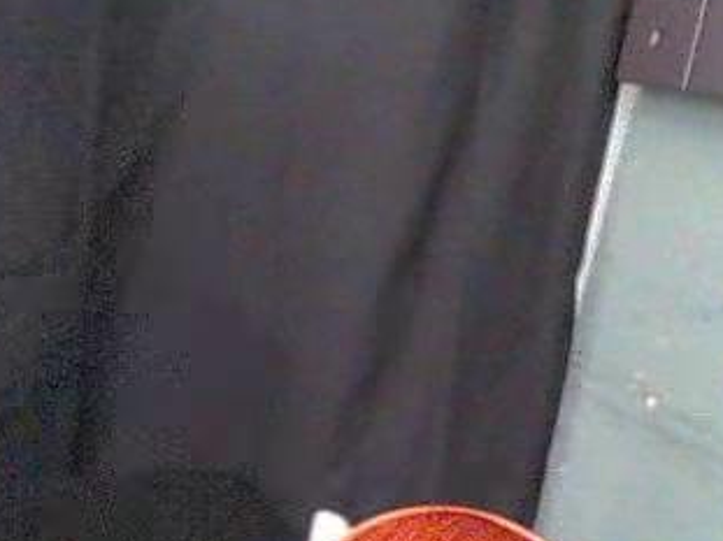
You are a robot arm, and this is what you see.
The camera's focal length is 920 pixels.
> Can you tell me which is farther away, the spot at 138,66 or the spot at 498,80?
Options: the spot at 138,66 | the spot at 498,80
the spot at 498,80
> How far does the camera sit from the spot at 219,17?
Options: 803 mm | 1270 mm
803 mm
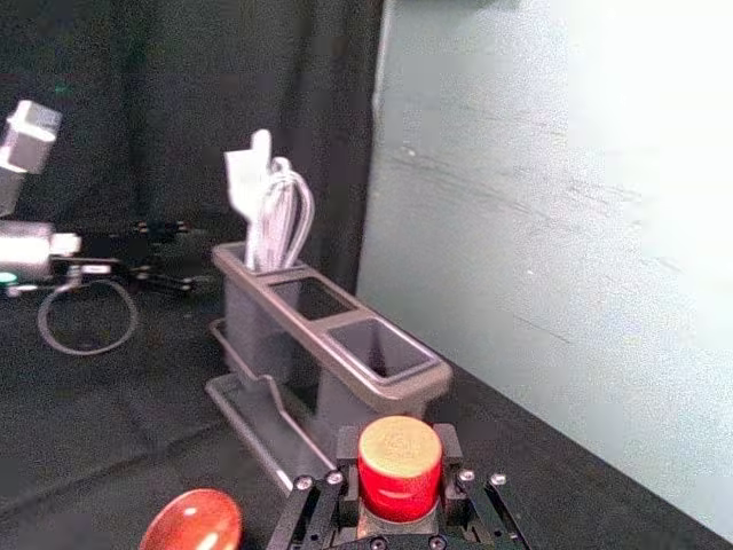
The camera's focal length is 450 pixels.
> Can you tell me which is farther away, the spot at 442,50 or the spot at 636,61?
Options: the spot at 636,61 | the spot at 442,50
the spot at 442,50
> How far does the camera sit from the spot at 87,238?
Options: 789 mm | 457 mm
457 mm
